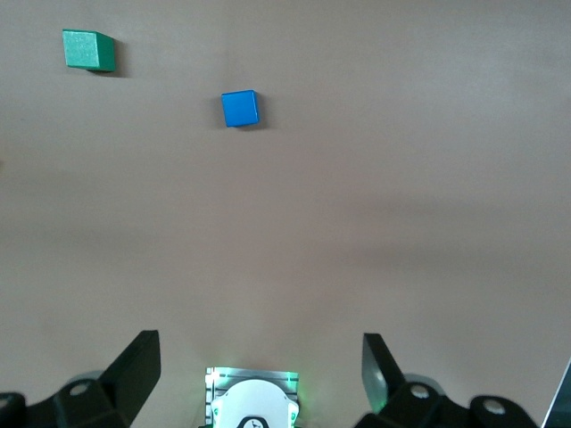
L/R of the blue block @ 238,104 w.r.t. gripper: Left
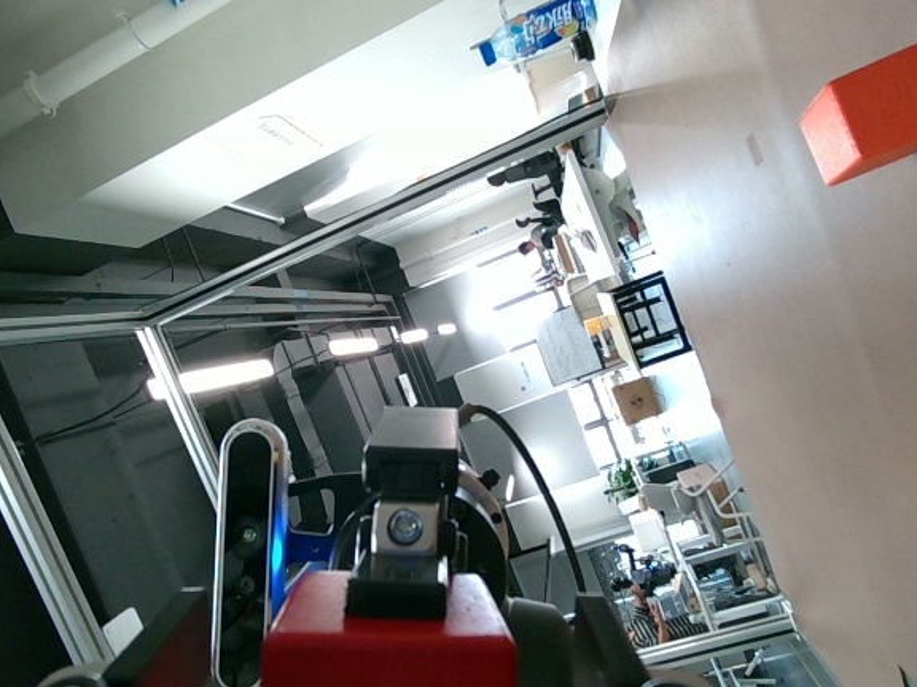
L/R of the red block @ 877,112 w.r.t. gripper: Right
